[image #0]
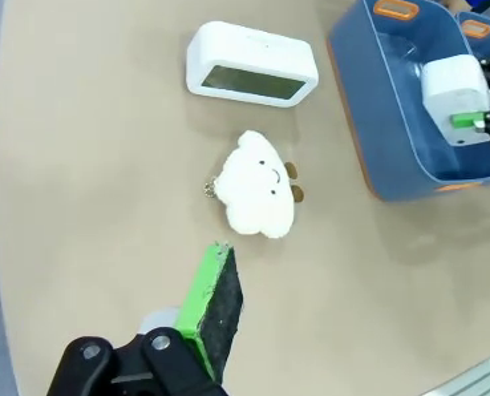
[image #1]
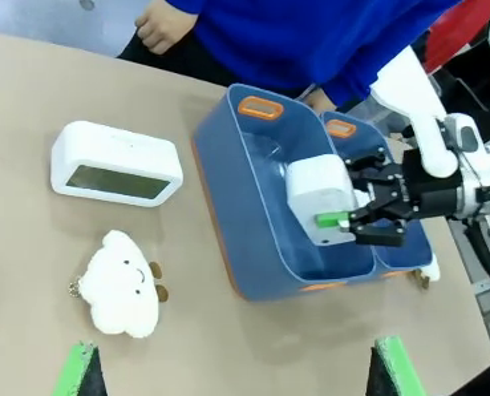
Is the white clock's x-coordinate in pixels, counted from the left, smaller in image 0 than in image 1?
No.

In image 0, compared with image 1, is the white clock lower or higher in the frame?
Higher.

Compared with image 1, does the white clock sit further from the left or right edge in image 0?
Left.

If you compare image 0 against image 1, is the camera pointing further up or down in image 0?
Down.

